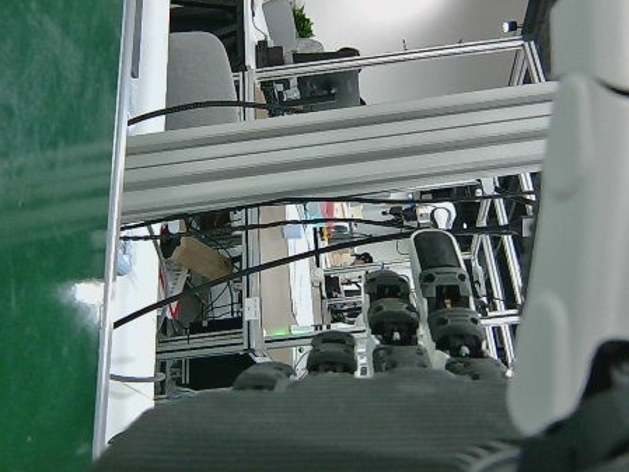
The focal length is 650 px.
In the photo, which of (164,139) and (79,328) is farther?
(164,139)

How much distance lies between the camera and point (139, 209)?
0.493m

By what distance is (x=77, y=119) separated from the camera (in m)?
0.303

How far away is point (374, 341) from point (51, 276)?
130 millimetres

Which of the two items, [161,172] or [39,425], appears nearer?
[39,425]

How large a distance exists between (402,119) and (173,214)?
18.7 cm

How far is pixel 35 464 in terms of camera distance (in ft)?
0.776

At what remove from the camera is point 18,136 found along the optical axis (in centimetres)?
24.6

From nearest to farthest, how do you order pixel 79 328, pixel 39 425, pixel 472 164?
pixel 39 425 → pixel 79 328 → pixel 472 164

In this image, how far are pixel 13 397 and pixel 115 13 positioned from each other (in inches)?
9.31

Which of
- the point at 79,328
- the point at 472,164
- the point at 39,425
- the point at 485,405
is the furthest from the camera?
the point at 472,164

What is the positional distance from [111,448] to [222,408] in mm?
14

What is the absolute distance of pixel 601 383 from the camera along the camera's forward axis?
2.50 inches

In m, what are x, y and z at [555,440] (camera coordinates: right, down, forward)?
(0.024, 0.021, 0.066)

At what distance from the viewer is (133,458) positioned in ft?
0.259

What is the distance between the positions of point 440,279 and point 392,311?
0.110ft

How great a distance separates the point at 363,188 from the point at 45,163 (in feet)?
0.859

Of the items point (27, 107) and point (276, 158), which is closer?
point (27, 107)

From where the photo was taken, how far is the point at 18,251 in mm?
238

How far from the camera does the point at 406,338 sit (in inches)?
8.94

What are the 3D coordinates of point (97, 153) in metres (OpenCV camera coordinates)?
(-0.108, -0.041, 0.325)

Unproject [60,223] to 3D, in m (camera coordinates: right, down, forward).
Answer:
(-0.106, -0.005, 0.274)

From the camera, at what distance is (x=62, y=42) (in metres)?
0.294
